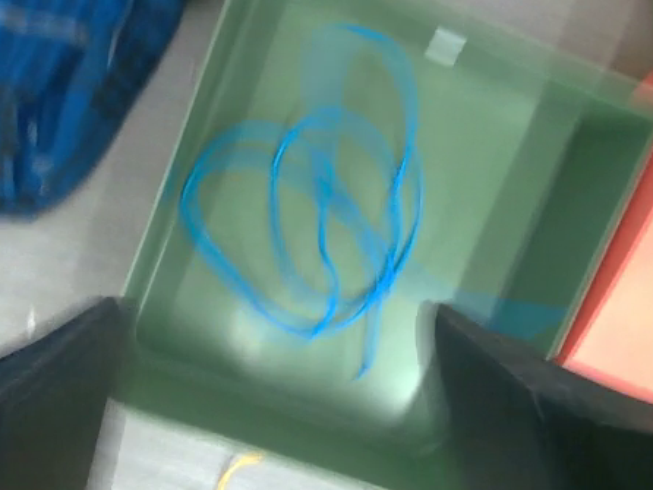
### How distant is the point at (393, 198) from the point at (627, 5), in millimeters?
155

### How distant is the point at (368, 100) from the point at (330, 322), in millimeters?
113

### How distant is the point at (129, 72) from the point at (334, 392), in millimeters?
188

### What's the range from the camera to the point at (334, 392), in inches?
11.9

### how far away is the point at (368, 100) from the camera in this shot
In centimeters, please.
28.4

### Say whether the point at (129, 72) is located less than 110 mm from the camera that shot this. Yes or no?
No

